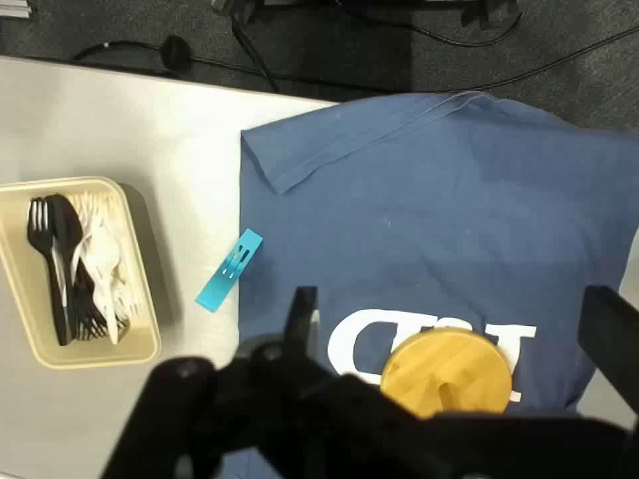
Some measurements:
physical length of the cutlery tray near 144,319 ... 8.9 inches
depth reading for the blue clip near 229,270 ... 19.8 inches
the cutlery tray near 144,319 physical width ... 6.2 inches
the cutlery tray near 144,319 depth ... 23.3 inches
